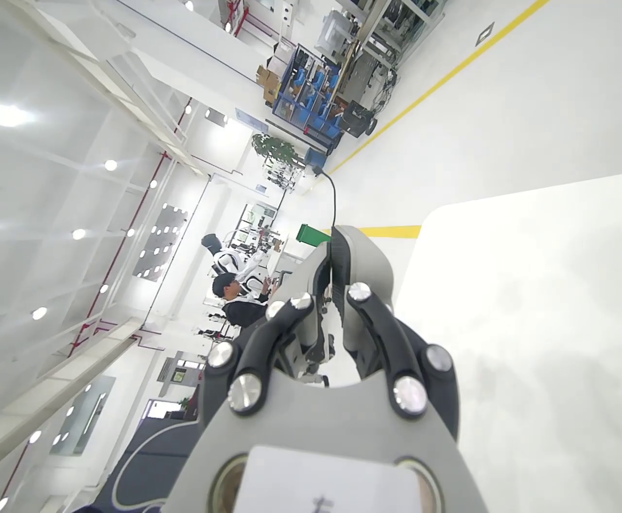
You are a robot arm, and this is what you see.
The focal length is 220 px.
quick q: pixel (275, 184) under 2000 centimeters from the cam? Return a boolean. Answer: true
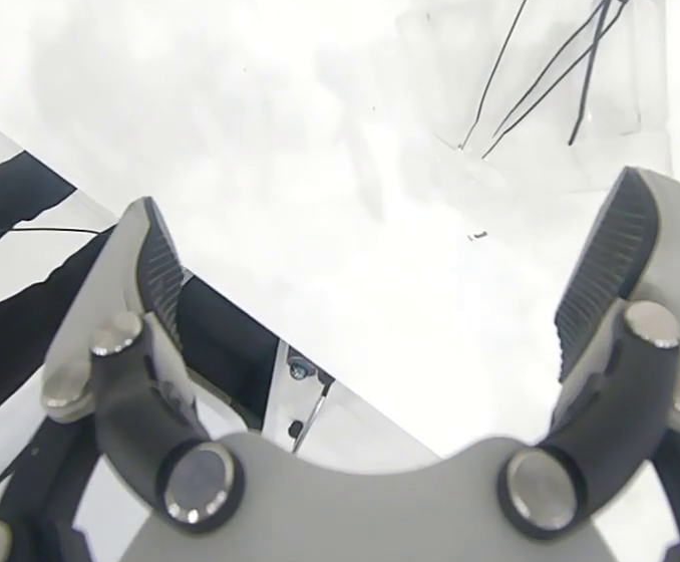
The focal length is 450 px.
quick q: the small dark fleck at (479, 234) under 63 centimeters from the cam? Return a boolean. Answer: true
